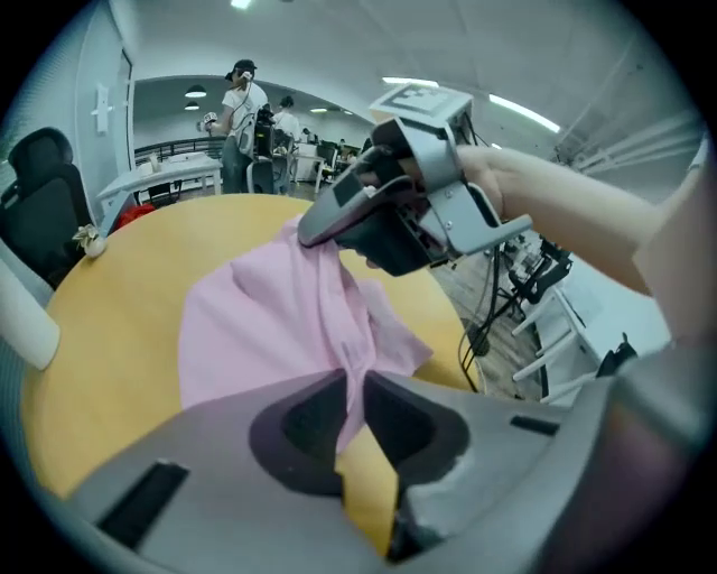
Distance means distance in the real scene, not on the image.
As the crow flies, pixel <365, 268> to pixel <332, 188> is 9.9 inches.
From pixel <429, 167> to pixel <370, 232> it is 2.8 inches.
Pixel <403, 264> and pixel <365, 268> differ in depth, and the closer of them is pixel <403, 264>.
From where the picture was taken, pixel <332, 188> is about 4.6 inches away.
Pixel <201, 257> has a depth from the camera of 10.1 inches.
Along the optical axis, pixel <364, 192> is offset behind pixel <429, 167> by 0.8 inches.
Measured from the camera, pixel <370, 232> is 5.7 inches away.
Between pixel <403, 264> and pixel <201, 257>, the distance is 14.3 inches.
